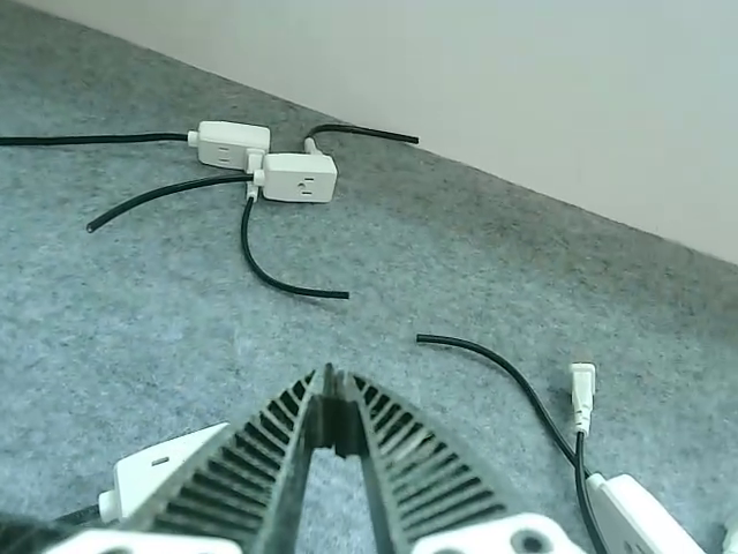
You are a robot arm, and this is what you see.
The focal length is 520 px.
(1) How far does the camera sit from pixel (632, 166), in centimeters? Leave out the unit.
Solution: 48.1
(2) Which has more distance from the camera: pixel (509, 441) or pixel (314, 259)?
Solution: pixel (314, 259)
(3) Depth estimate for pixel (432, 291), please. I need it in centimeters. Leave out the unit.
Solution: 38.1
